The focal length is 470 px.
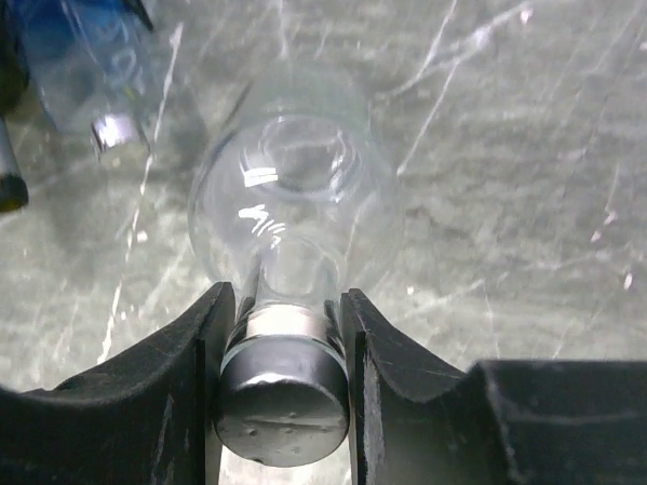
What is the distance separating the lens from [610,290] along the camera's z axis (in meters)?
0.288

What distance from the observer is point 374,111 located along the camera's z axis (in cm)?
33.3

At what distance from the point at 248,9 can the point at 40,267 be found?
0.864ft

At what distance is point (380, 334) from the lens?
100mm

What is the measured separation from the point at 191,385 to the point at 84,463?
36 mm

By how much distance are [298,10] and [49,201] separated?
251mm

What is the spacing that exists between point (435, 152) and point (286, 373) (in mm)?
252

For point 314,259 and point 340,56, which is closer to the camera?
point 314,259

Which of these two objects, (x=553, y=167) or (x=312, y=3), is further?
(x=312, y=3)

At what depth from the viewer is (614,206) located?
0.295 meters

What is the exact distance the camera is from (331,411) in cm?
10.4

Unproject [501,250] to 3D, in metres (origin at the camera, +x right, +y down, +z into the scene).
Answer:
(0.114, 0.005, 0.303)

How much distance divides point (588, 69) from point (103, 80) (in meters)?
0.319

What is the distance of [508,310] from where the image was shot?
29.7cm

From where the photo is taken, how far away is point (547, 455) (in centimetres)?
3.1

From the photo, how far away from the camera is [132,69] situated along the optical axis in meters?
0.319

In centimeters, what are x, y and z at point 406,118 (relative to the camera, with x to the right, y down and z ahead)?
(5.8, -8.7, 32.8)

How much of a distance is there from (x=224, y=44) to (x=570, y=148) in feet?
0.862

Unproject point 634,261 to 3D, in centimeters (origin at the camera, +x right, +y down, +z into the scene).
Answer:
(18.9, 1.2, 28.8)

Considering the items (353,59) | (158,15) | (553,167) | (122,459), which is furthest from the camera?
(158,15)

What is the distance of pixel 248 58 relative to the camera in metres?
0.358

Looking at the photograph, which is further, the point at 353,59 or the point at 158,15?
the point at 158,15

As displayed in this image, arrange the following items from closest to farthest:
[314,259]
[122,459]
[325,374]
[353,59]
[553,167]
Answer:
[122,459], [325,374], [314,259], [553,167], [353,59]
